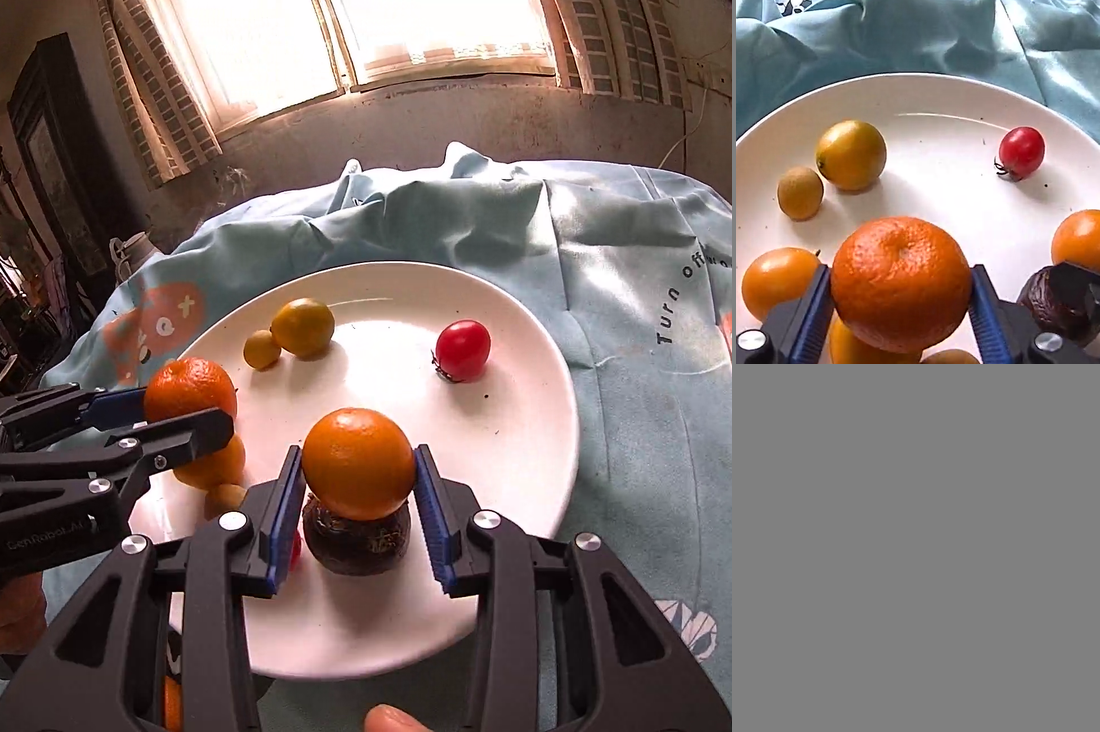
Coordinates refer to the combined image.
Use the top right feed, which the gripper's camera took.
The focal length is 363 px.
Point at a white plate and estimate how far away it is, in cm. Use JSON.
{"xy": [1076, 172], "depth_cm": 22.3}
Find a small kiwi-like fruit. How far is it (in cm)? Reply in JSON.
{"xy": [800, 192], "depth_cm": 18.5}
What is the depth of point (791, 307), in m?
0.095
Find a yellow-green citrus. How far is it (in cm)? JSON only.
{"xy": [850, 154], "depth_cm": 19.0}
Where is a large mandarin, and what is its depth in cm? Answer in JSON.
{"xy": [900, 284], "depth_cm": 9.8}
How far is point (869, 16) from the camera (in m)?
0.268
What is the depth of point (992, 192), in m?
0.220
